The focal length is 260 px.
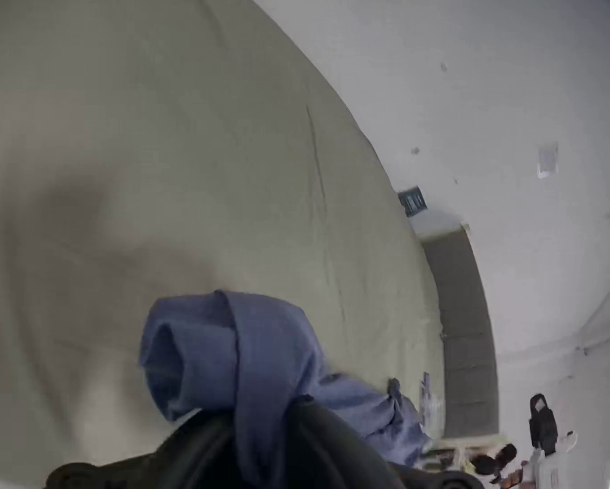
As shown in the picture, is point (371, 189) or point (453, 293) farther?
point (453, 293)

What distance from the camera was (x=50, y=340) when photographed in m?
0.086

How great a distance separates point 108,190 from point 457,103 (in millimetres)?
1294

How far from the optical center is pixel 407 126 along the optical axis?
1.060 meters

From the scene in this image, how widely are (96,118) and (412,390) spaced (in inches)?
31.73

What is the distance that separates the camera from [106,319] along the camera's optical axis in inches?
4.76

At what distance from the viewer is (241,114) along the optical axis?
0.321 m

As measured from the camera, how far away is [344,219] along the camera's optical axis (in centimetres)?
48.8

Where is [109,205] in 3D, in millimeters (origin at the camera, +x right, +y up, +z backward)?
(-136, 33, -144)

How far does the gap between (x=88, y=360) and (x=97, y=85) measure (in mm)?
231

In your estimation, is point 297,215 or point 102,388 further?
point 297,215

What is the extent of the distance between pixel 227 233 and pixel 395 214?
0.907 m

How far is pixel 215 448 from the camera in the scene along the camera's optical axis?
2.22 inches

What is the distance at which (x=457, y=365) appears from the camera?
992 mm

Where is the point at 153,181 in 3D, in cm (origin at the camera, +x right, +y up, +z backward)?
(-12.0, 5.5, -18.0)

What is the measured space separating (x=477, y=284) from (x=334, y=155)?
3.629ft

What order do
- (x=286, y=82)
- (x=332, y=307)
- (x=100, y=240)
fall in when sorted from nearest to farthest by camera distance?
(x=100, y=240)
(x=332, y=307)
(x=286, y=82)

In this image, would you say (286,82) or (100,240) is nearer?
(100,240)

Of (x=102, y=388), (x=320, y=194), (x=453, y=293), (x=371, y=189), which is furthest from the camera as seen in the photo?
(x=453, y=293)

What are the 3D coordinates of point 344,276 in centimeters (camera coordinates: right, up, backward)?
(6.4, -5.1, -40.5)

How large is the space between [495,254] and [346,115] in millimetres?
1510

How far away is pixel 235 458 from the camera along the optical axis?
2.53 inches

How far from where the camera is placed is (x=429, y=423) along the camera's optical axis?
0.693 meters
